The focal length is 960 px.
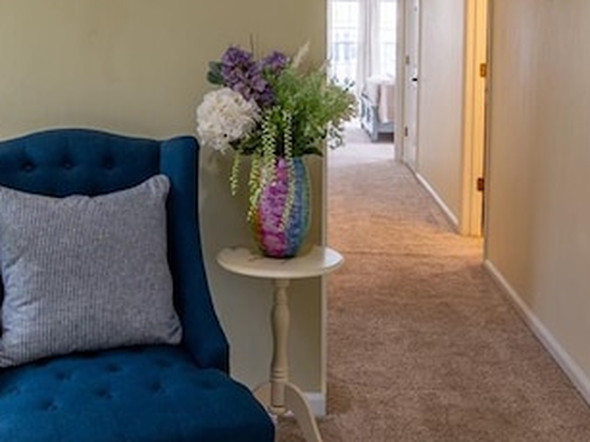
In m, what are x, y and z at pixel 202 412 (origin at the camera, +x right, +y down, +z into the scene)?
(-0.20, 0.41, 2.06)

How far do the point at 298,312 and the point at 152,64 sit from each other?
0.91 m

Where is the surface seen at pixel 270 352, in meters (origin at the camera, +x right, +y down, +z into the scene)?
(-0.08, 0.42, 3.11)

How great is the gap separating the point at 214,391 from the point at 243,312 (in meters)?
0.94

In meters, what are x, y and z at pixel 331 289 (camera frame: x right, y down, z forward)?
(0.18, 0.34, 4.83)

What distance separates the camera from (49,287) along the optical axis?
2.33 meters

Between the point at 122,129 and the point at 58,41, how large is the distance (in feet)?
1.07

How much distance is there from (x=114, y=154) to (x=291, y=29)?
690 millimetres

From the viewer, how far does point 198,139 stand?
9.48 ft

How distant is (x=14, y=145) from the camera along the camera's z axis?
2.57 metres

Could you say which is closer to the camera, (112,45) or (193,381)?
(193,381)

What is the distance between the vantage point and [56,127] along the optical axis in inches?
117

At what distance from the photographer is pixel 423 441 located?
2.98 m

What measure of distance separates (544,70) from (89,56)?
1894 millimetres

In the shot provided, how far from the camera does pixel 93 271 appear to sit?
237 cm

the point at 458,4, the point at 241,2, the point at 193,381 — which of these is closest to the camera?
the point at 193,381

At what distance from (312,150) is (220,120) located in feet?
1.01

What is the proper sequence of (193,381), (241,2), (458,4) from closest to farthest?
(193,381), (241,2), (458,4)

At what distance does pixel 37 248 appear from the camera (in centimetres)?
234

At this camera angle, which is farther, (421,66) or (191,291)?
(421,66)

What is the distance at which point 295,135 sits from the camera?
267 centimetres

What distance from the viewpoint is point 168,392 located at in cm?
214
